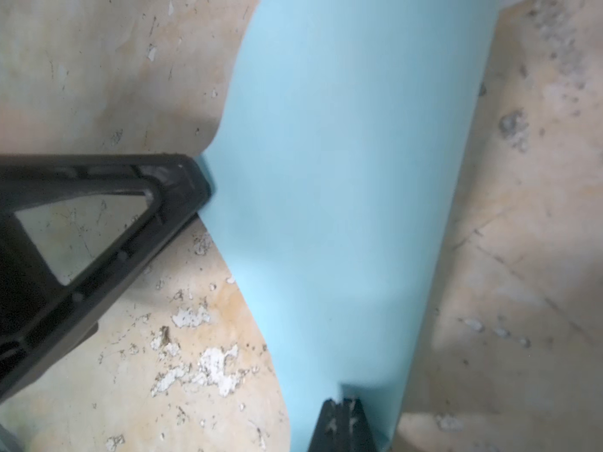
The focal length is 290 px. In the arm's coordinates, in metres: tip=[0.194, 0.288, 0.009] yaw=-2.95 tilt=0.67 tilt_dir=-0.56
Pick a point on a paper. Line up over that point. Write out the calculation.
Paper: pixel (333, 200)
Where the gripper would land: (342, 407)
Error right in the image ≈ 0.003 m
Error up in the image ≈ 0.066 m
Image right, in the arm's axes = (cos(yaw), sin(yaw)) = (cos(-2.95), sin(-2.95)) = (-0.982, -0.190)
Image up, in the arm's axes = (-sin(yaw), cos(yaw)) = (0.190, -0.982)
Move = error right × image right + error up × image up = 0.003 × (-0.982, -0.190) + 0.066 × (0.190, -0.982) = (0.010, -0.065) m
Goal = tip + move = (0.194, 0.288) + (0.010, -0.065) = (0.204, 0.223) m
Length of the move = √(0.010² + (-0.065)²) = 0.066 m
Lined up already (within 0.02 m)? 0.066 ≥ 0.02, so no
